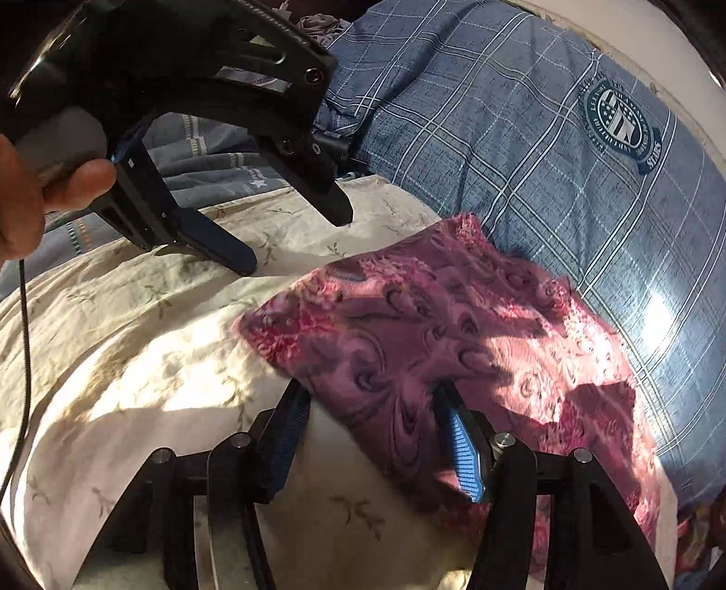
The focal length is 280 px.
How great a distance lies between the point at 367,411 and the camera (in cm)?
10.3

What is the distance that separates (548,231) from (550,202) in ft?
0.116

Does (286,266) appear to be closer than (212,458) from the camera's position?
No

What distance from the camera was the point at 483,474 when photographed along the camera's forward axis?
61mm

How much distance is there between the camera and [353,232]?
203 millimetres

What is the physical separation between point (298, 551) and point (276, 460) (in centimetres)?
3.5

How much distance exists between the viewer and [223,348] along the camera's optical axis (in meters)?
0.105

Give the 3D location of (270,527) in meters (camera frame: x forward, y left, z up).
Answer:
(0.065, 0.030, -0.073)

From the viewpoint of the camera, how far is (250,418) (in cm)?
9.0

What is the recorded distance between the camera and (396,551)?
6.9 cm

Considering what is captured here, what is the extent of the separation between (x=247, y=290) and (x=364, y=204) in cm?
15.9

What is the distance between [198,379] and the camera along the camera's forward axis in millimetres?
92

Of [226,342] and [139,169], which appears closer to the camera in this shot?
[139,169]

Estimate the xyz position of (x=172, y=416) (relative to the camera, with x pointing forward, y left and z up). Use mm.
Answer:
(79, 69, -42)

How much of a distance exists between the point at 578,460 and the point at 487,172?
0.328m

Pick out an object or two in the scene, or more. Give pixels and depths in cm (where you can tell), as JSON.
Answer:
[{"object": "cable", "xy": [27, 359]}, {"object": "blue plaid pillow", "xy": [525, 147], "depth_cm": 27.4}, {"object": "cream leaf-print sheet", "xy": [146, 346], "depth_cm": 9.2}]

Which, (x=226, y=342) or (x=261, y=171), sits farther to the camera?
(x=261, y=171)

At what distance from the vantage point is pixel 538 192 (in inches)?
10.78
